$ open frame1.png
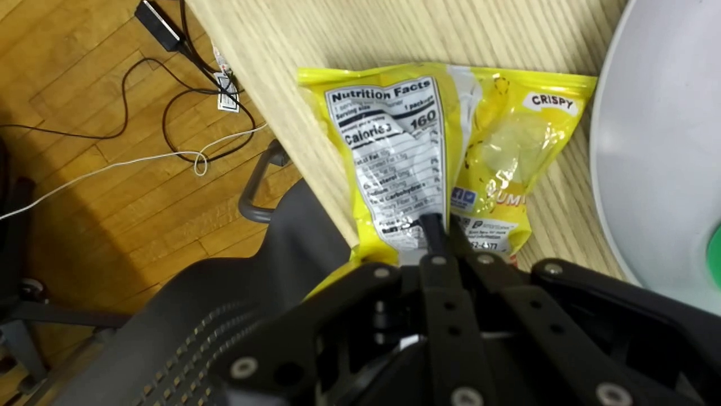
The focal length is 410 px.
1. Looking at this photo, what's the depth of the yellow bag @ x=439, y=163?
Approximately 15.1 cm.
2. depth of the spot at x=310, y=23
That's 19.9 cm.
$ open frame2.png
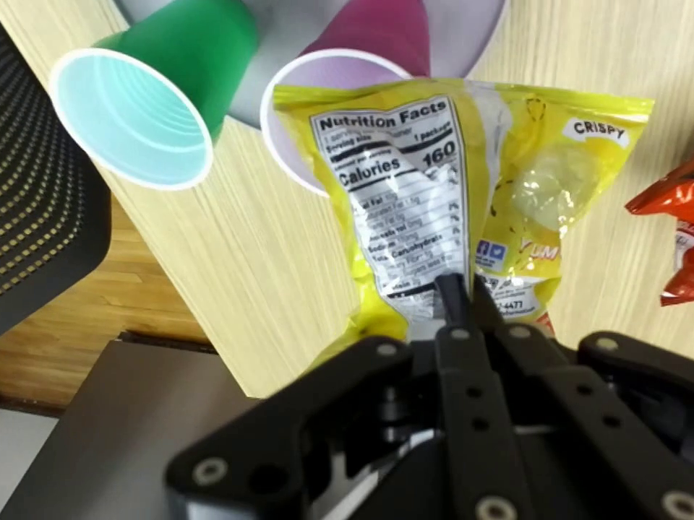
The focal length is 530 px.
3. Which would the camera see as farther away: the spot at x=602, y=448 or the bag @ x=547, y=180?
The bag @ x=547, y=180, by depth.
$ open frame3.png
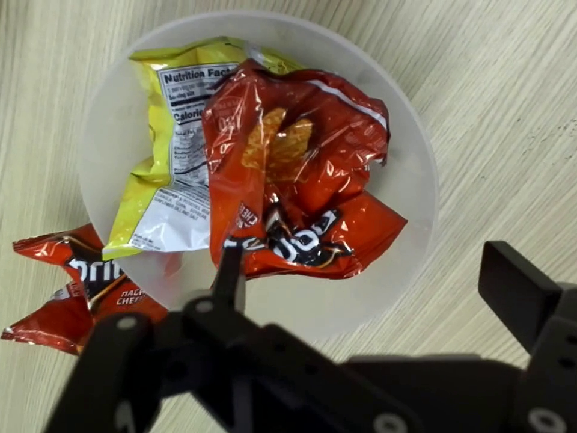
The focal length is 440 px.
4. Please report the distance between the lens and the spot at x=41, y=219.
38.8 cm or so.
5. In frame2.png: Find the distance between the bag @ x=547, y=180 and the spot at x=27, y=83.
I get 73.8 cm.
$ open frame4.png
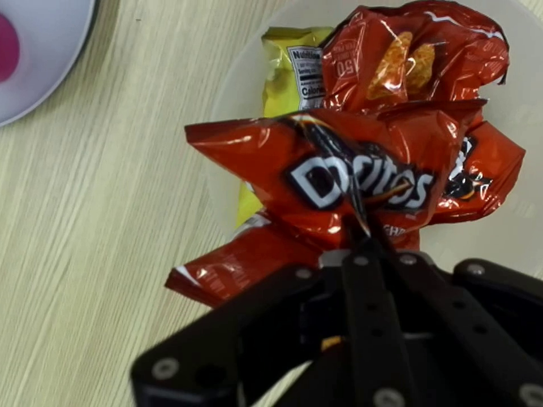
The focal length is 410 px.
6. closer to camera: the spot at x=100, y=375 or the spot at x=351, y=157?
The spot at x=351, y=157, by the look of it.
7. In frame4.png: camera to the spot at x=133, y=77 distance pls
That's 31.8 cm.
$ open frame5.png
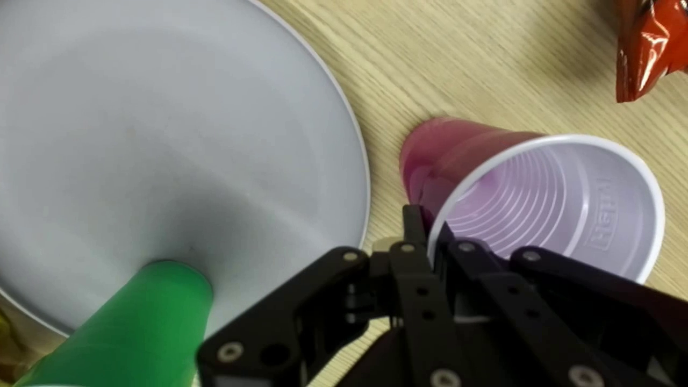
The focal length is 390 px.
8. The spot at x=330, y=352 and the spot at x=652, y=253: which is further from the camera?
I think the spot at x=652, y=253.
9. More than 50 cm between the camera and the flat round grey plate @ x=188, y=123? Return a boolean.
false
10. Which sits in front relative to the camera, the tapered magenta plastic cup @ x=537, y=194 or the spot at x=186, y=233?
The nearer one is the tapered magenta plastic cup @ x=537, y=194.
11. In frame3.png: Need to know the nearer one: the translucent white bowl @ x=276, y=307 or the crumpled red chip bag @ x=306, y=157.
The crumpled red chip bag is nearer.
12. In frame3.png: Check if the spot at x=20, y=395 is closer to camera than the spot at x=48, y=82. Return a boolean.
false
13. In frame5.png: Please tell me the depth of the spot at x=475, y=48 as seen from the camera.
Somewhere near 23.5 cm.
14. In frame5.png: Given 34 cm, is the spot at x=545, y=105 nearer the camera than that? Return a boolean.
true
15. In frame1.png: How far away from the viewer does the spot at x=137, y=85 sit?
It's 103.5 cm away.
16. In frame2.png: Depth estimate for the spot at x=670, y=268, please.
42.7 cm or so.
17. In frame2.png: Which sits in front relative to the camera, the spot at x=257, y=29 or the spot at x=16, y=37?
The spot at x=257, y=29, by the look of it.
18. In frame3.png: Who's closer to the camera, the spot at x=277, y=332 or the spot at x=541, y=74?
The spot at x=277, y=332, I think.
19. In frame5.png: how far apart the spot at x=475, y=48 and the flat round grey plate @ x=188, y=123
roughly 17.8 cm
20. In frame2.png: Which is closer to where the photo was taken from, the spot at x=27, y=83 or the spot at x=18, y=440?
That's the spot at x=27, y=83.
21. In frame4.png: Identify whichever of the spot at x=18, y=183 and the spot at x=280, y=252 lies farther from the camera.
Probably the spot at x=18, y=183.
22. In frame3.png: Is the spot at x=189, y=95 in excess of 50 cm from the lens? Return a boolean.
false
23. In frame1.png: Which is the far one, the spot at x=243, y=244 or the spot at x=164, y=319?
My answer is the spot at x=243, y=244.
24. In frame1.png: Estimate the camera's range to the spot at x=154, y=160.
The depth is 110.6 cm.
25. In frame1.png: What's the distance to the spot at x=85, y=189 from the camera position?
It's about 118.5 cm away.
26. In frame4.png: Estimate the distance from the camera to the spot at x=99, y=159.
34.0 cm or so.
